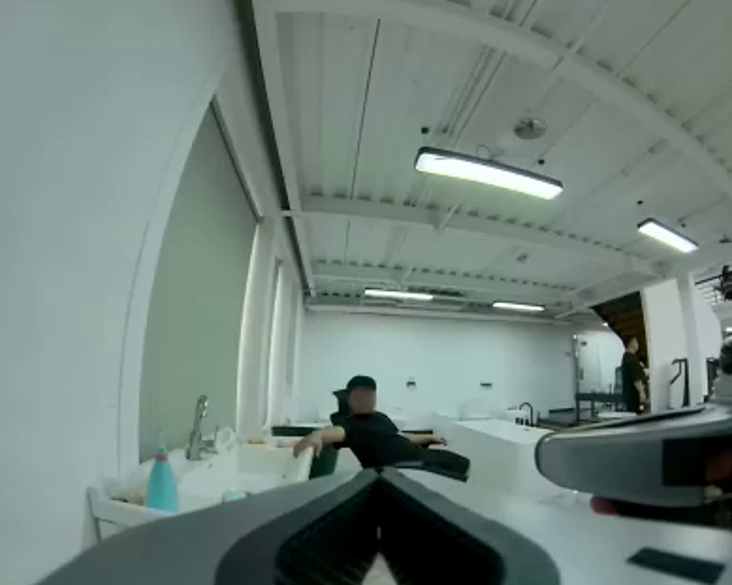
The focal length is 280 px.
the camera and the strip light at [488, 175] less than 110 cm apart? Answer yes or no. no
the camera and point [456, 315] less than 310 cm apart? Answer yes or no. no
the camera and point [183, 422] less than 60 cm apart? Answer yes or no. no
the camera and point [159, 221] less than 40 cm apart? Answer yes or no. no
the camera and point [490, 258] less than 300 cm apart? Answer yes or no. no
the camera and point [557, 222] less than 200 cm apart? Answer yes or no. no
